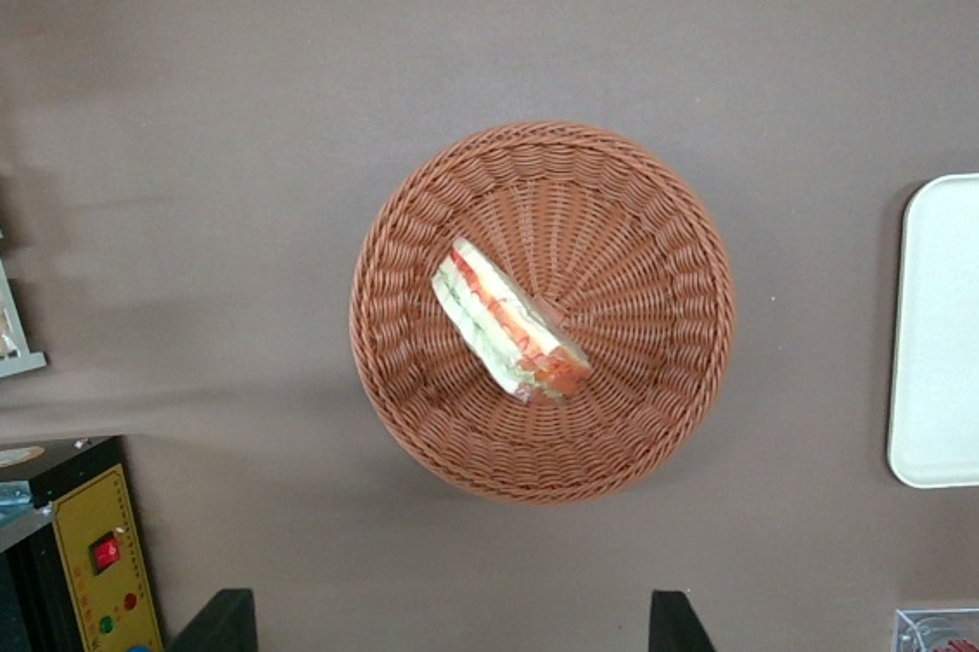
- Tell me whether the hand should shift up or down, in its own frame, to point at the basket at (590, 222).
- Up
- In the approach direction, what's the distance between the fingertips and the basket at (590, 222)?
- About 40.0 cm
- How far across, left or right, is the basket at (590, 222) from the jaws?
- Right: 8.1 cm
